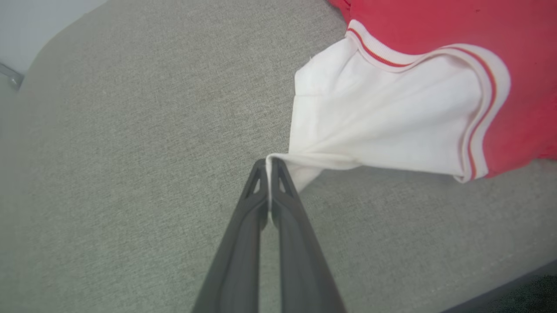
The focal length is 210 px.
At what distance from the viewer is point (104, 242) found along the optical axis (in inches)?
6.00

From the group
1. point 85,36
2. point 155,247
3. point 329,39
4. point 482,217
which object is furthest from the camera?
point 85,36

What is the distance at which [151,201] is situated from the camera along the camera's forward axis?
155 millimetres

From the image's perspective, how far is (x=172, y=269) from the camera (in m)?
0.14

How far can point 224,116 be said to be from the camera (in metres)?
0.17

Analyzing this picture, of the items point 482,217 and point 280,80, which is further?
point 280,80

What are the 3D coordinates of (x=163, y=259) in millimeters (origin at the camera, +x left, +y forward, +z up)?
(77, 141, -75)

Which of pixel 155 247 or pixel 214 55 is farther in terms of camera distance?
pixel 214 55

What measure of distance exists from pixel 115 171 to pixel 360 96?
0.20m

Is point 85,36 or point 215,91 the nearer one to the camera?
point 215,91

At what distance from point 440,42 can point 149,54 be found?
26.1 centimetres

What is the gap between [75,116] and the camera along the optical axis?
0.682 ft

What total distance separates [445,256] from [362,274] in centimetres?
4.8

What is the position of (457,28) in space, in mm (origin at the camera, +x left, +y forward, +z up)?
(-133, 148, 89)

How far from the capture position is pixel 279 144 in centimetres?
15.0

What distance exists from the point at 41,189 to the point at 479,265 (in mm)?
340

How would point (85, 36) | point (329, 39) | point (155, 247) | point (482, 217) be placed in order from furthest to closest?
point (85, 36) → point (329, 39) → point (155, 247) → point (482, 217)

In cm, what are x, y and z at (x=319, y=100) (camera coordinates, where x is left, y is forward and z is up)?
(-2.8, 13.7, 3.2)

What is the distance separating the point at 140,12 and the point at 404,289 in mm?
382

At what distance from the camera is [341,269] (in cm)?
12.3

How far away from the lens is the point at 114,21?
0.897 ft

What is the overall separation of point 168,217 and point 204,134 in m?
0.07

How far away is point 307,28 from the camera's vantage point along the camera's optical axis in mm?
181
